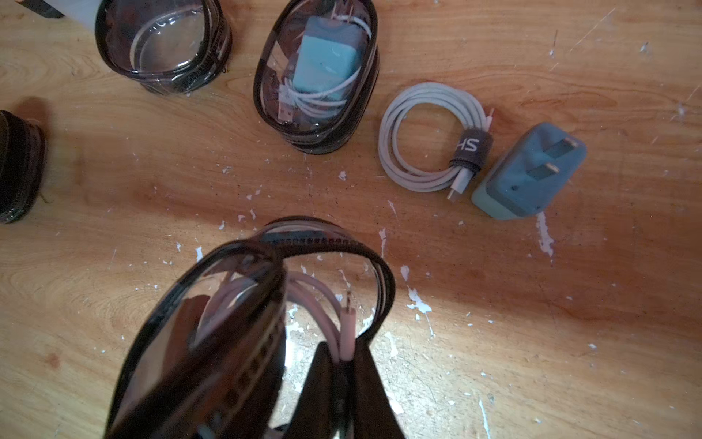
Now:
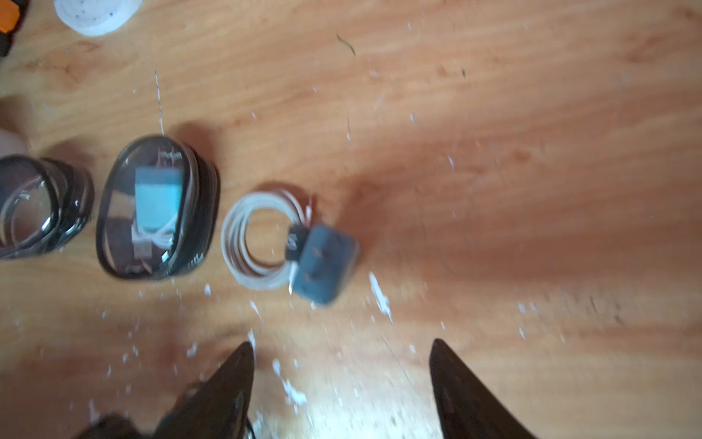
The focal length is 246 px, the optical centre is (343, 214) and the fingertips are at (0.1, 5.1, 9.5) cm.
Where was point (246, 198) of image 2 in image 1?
[418, 89]
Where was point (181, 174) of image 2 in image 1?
[362, 36]
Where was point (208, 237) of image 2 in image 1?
[357, 122]
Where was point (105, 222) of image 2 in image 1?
[265, 66]
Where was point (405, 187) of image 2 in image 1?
[610, 127]
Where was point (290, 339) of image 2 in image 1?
[427, 249]
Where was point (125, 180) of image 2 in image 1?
[291, 29]
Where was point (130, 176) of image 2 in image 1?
[298, 26]
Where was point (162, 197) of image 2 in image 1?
[333, 58]
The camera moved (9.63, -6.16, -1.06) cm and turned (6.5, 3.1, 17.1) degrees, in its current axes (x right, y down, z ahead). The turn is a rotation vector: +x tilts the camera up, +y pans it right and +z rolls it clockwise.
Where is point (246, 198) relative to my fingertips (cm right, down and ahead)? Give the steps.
Same point in image 1: (418, 89)
Lens distortion: small
Without the rotation = (418, 89) rotated by (-6.5, -3.1, -17.1) degrees = (367, 110)
Shift in x = 367 - 246 = 121 px
Pixels from centre = 367 - 343 = 24 px
Depth = (focal length * move right - pixels from centre * move ahead) / shift = (246 * 9.63 - 24 * (-1.06)) / 121 = (2368.98 - (-25.44)) / 121 = 2394.42 / 121 = 19.8 cm
Right of the camera = (x - centre x) * depth / focal length = (246 - 343) * 19.8 / 246 = -7.8 cm
Down from the camera = (y - centre y) * depth / focal length = (198 - 214) * 19.8 / 246 = -1.3 cm
From the fingertips = (right, down, depth) - fingertips = (-7.8, -1.3, 19.8) - (0.1, 5.1, 9.5) = (-7.9, -6.4, 10.3) cm
Between the fingers? no
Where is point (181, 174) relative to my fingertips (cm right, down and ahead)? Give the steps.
Same point in image 1: (362, 36)
Lens distortion: small
Without the rotation = (362, 36) rotated by (-6.5, -3.1, -17.1) degrees = (302, 79)
Shift in x = 302 - 181 = 121 px
Pixels from centre = 302 - 343 = -41 px
Depth = (focal length * move right - pixels from centre * move ahead) / shift = (246 * 9.63 - (-41) * (-1.06)) / 121 = (2368.98 - 43.46) / 121 = 2325.52 / 121 = 19.2 cm
Right of the camera ~ -12.6 cm
Down from the camera ~ -2.9 cm
From the fingertips = (right, down, depth) - fingertips = (-12.6, -2.9, 19.2) - (0.1, 5.1, 9.5) = (-12.7, -8.0, 9.7) cm
Between the fingers? no
